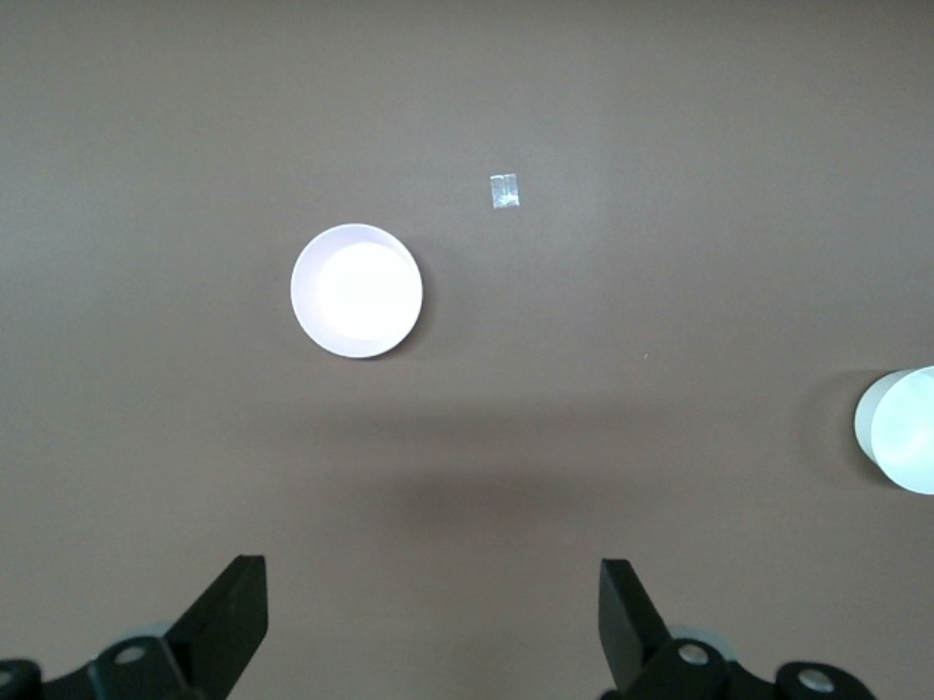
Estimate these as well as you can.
Q: To center the gripper on the white bowl at (355,276), go left or right? Reply in plain English.
A: Should be left.
Q: In the approach direction, what's the distance between the fingertips and the white bowl at (355,276)? Reply in plain English.
A: 394 mm or so.
